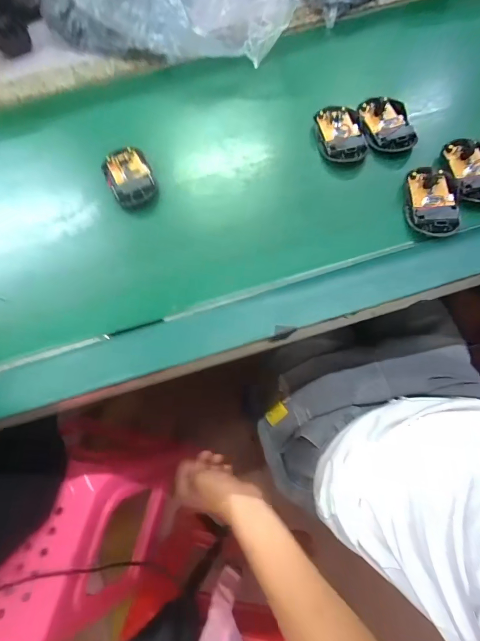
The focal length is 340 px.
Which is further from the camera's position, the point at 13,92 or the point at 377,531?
the point at 13,92

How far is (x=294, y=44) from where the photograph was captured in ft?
1.654

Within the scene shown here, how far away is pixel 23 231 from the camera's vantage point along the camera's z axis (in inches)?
18.99

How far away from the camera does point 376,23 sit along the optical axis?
1.720 ft

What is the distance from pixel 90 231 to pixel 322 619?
0.559 metres

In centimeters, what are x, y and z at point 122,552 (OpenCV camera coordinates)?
(-32.4, 64.2, 94.2)

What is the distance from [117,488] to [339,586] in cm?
47.7

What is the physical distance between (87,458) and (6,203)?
0.466 m

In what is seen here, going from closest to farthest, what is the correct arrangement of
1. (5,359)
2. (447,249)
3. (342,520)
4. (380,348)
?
1. (447,249)
2. (342,520)
3. (5,359)
4. (380,348)

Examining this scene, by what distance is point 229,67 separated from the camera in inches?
19.34

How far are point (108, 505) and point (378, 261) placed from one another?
63.9 cm

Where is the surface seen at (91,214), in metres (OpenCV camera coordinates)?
(-0.225, -0.161, 0.516)

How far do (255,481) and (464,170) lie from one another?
92.2 centimetres

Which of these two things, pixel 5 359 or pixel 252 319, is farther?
pixel 5 359

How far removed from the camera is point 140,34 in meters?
0.493

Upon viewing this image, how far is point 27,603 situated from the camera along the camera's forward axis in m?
0.546

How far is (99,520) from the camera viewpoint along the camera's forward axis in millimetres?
620

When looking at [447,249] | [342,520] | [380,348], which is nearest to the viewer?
[447,249]

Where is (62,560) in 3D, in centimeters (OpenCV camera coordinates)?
(-28.7, 38.8, 55.0)

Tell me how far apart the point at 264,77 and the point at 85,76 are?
274 millimetres

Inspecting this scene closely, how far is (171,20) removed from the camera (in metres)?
0.469

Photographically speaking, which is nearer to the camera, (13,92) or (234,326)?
(234,326)

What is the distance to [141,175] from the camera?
441 mm
